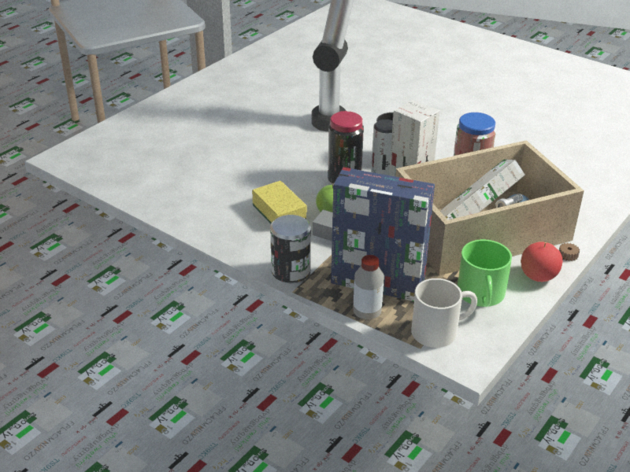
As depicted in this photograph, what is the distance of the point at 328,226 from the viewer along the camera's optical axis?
5.725 feet

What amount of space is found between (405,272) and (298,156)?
1.742 feet

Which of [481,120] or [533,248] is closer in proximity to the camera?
[533,248]

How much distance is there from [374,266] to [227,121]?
76.4cm

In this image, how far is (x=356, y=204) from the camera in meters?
1.532

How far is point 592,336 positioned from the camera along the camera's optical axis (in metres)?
2.478

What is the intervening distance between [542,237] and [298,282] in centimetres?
48.4

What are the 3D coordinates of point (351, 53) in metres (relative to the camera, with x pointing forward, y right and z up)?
(2.443, 0.100, 0.502)

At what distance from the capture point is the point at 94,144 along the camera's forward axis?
2.047 m

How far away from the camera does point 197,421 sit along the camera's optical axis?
7.282 ft

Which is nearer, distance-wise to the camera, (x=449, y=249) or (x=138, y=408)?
(x=449, y=249)

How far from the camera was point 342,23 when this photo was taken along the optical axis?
1.951 metres

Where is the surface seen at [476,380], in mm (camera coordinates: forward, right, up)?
(1464, 266, -237)

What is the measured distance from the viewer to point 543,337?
2474 millimetres

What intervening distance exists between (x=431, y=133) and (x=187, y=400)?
969mm

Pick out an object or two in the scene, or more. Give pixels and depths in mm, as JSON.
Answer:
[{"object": "can", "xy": [290, 248], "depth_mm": 1602}, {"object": "jar", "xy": [344, 143], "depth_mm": 1840}]

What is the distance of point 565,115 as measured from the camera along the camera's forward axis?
2.176 metres
